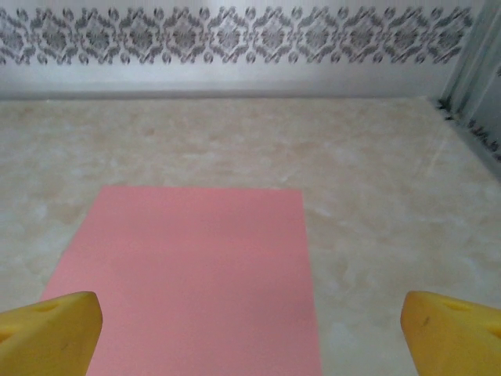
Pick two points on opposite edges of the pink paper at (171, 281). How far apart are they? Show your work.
True size: about 19.5 cm
Edge pixels: (50, 281), (311, 281)
Apparent size = 311 - 50 = 261 px
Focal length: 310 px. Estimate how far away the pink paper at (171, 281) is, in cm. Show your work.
Distance = focal length * true size / apparent size = 310 * 19.5 / 261 = 23.2 cm
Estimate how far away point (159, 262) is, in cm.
24.1
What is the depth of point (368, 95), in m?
0.46
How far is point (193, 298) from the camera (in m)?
0.22
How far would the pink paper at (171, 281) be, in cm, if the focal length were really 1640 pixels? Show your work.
Distance = focal length * true size / apparent size = 1640 * 19.5 / 261 = 122.5 cm
